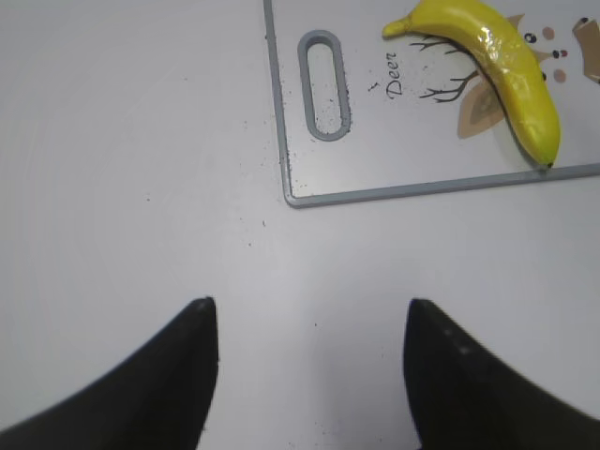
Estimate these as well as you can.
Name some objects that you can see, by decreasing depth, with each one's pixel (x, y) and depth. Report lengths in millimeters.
white cutting board: [412, 124]; 409 mm
yellow banana: [497, 46]; 385 mm

